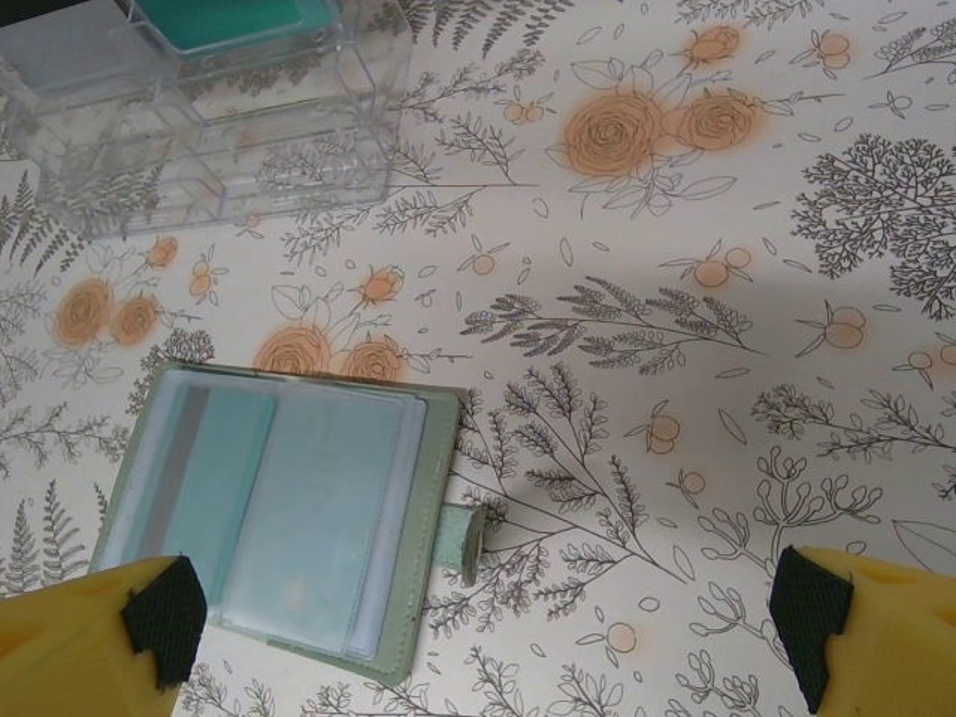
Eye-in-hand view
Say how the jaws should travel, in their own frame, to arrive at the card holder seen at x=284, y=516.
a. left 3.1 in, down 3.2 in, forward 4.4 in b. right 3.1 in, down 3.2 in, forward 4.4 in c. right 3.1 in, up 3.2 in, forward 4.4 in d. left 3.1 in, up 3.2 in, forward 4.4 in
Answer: a
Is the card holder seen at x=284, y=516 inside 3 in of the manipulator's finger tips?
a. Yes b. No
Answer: b
